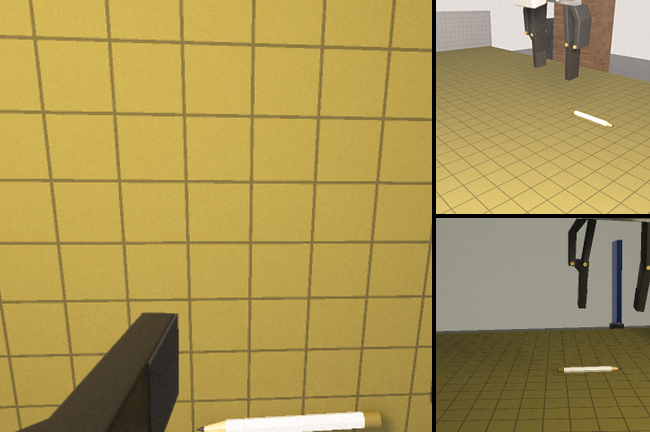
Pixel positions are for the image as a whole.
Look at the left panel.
Operator: The spot at (307, 77) — depth?
Robot: 21.2 cm.
Operator: please estimate depth for the pencil at (300, 422)
Robot: 25.9 cm.
Operator: What's the camera depth reading for the spot at (11, 237)?
Robot: 24.0 cm.
Operator: How far is the spot at (310, 335) from the pencil at (300, 422)?
Robot: 5.2 cm.
Operator: depth of the spot at (319, 418)
Robot: 26.0 cm.
